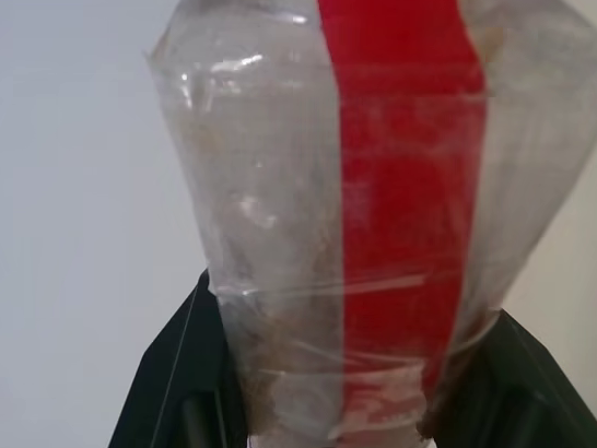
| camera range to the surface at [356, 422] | 7 cm |
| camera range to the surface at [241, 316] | 6 cm |
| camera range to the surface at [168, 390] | 6 cm |
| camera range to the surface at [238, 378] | 7 cm |
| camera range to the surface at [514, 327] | 7 cm |
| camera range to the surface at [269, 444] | 7 cm |
